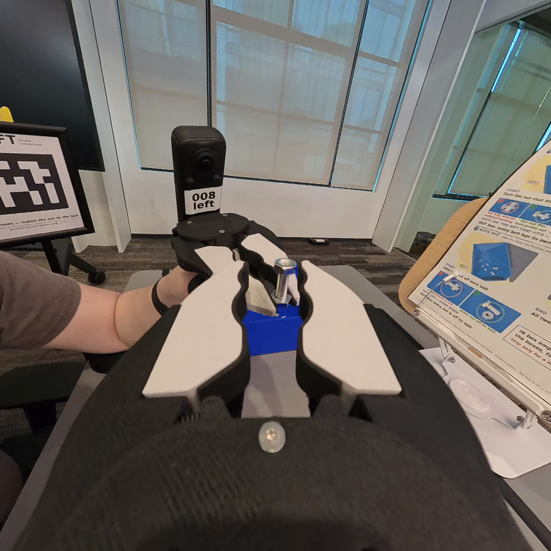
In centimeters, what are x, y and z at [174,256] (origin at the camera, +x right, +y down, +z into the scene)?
(-105.4, -19.6, 241.5)

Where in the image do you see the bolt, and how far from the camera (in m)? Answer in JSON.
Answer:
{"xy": [281, 283], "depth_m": 0.154}

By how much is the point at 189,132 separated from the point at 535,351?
1.538 feet

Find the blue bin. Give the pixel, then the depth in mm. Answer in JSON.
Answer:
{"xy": [268, 330], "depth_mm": 430}

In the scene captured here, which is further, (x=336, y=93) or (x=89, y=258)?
(x=336, y=93)

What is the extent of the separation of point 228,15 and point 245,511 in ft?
10.430

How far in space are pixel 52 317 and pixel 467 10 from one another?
3.997 meters

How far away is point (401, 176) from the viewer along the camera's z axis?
10.146 feet

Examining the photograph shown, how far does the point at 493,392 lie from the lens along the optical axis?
1.473 feet

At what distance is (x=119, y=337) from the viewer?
0.399 metres

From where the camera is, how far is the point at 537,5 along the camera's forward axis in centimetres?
191.2

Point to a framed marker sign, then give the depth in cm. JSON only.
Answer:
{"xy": [29, 185], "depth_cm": 63.7}

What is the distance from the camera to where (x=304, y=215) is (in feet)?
10.340

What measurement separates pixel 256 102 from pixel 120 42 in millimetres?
1216

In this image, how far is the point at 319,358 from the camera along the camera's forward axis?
0.238 ft

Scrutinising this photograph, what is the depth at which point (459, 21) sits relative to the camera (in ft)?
7.744

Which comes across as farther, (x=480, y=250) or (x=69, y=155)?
(x=69, y=155)

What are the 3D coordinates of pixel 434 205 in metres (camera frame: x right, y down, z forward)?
(2.541, -1.125, 3.705)

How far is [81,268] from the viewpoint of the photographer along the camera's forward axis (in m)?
1.646

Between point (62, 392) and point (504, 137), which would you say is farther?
point (504, 137)
